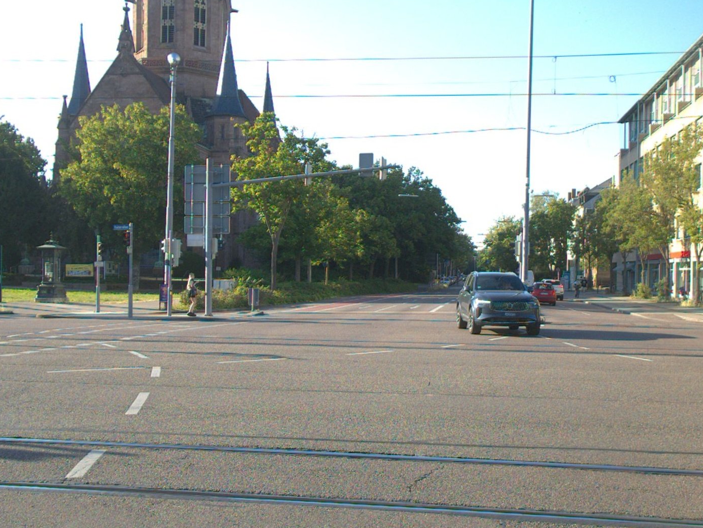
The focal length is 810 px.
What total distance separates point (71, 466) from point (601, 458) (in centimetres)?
433

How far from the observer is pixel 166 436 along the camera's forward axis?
7.77 m

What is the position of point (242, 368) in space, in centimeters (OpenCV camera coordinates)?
(-175, 159, 1314)

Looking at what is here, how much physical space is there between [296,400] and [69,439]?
2843 mm

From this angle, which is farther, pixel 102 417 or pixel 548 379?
pixel 548 379

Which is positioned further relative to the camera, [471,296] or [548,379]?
[471,296]

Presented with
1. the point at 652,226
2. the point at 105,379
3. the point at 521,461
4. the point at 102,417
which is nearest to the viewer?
the point at 521,461

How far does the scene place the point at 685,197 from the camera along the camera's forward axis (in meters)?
50.3

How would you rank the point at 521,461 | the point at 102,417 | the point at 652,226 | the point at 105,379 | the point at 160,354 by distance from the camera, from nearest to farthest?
the point at 521,461 → the point at 102,417 → the point at 105,379 → the point at 160,354 → the point at 652,226

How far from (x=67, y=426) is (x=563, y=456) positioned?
15.7 feet

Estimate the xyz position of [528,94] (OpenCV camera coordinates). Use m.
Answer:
(6.90, -6.30, 31.55)

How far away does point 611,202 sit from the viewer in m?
76.1

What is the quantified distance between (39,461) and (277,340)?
42.4 feet

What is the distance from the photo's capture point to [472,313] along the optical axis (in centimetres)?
2334

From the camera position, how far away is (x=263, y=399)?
9.81 metres

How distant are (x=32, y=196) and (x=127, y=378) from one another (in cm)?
6830

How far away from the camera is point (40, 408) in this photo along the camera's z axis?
899 centimetres

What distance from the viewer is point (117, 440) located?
7.54 meters

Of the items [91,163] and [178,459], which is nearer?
[178,459]

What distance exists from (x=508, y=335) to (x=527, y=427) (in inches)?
563

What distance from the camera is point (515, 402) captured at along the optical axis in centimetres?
960

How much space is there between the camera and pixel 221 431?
7882 millimetres

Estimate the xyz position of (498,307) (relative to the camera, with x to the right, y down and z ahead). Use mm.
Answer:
(4174, 1177, 22947)
